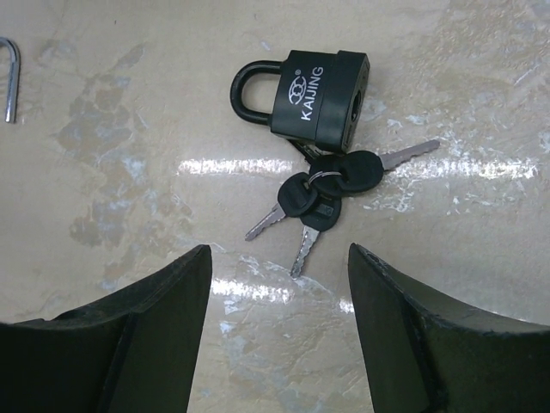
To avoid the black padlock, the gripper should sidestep left.
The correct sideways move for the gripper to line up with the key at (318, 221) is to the right.
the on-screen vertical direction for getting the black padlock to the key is down
